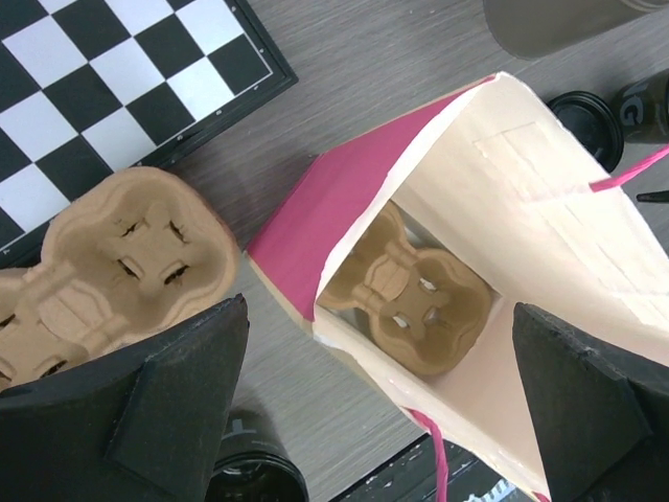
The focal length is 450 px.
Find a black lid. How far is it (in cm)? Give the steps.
Position in the image: (579, 107)
Edges: (565, 94), (621, 153)
Size in the image = √((621 - 565)² + (153 - 94)²) = 81 px
Physical size ≈ 8.5 cm
Distance from the camera = focal length × physical size / size in the image = 450 × 8.5 / 81 = 47.2 cm
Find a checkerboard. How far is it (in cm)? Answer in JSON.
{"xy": [95, 84], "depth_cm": 32.1}
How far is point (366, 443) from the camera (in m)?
0.454
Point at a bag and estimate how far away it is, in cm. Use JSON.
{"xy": [477, 162], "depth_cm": 23.4}
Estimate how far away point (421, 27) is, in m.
0.420
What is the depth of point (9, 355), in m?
0.315
